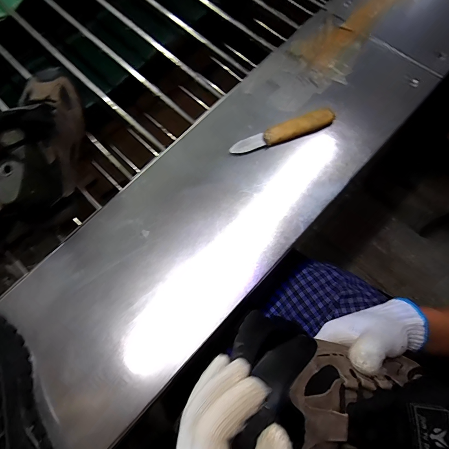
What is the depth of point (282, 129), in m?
0.42
